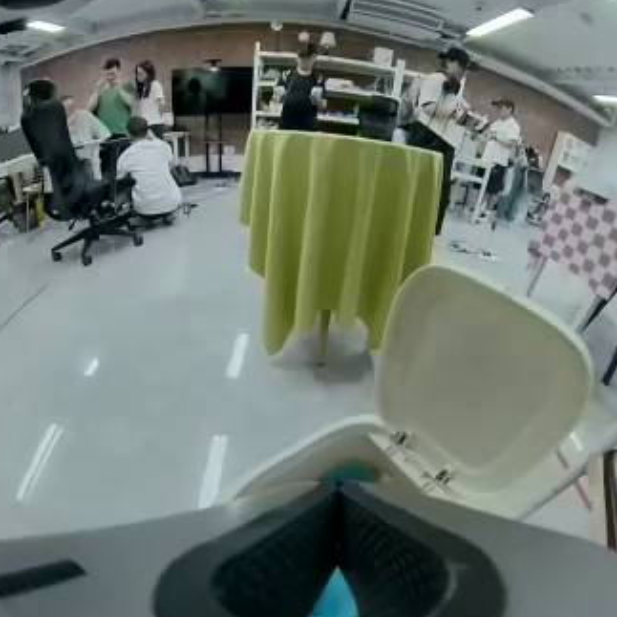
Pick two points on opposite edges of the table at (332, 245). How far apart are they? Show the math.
True span ≈ 55.9 cm
Opposite edges: (249, 240), (430, 252)
Apparent span = √((430 − 249)² + (252 − 240)²) = 181 px
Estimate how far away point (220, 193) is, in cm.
322.6
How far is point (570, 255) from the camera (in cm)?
132.2
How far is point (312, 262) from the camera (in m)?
0.756
